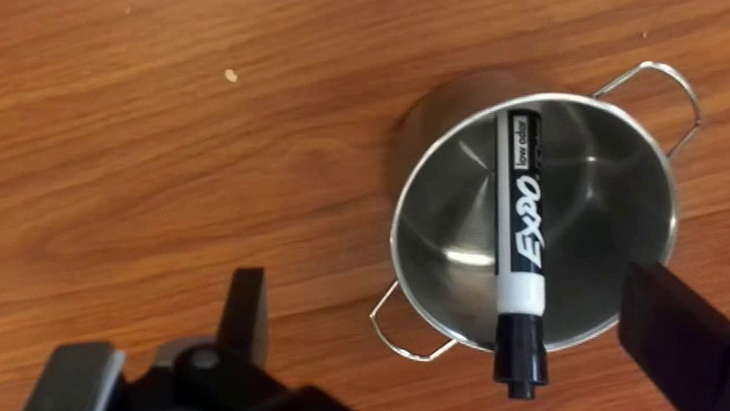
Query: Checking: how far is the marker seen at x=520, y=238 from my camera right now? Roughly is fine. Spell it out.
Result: twenty-two centimetres
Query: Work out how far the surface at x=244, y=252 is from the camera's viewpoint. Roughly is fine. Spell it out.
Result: thirty centimetres
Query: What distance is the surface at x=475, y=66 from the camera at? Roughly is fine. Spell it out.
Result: twenty-seven centimetres
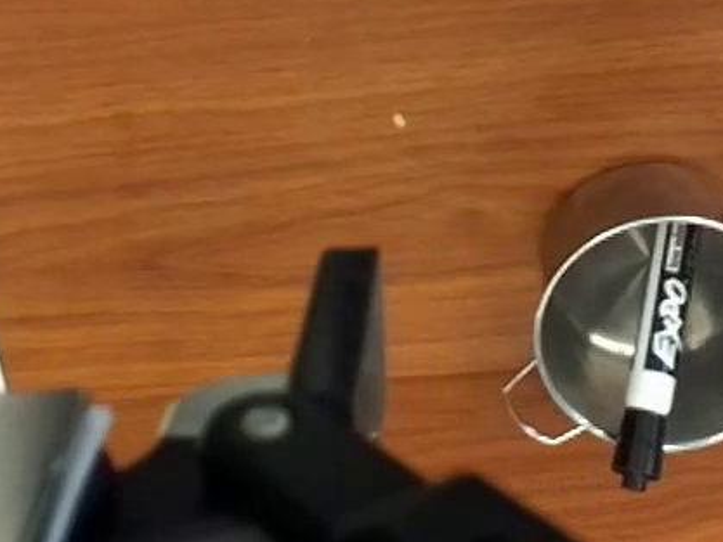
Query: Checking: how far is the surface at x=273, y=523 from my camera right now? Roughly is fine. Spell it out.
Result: eleven centimetres
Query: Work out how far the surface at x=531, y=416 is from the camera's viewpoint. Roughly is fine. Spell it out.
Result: fifty-five centimetres
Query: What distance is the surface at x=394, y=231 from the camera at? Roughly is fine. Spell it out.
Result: fifty-three centimetres
